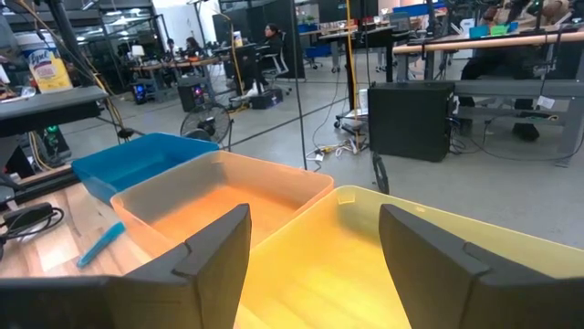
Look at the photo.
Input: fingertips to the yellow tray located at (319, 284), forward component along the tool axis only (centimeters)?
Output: About 14.1 cm.
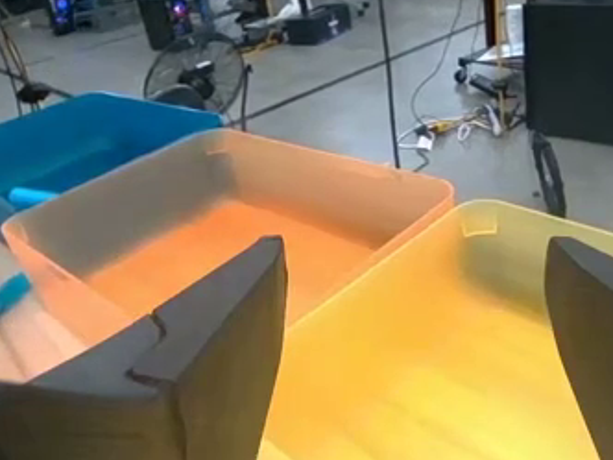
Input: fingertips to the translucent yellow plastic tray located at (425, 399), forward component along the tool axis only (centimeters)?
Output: About 14.1 cm.
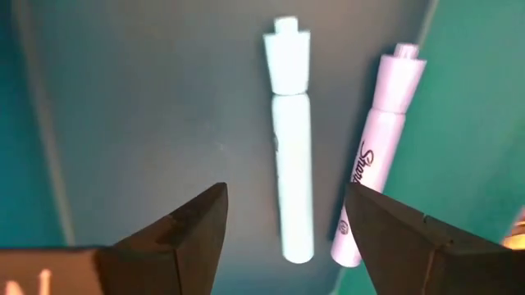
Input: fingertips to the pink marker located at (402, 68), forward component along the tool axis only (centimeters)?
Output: About 2.2 cm.
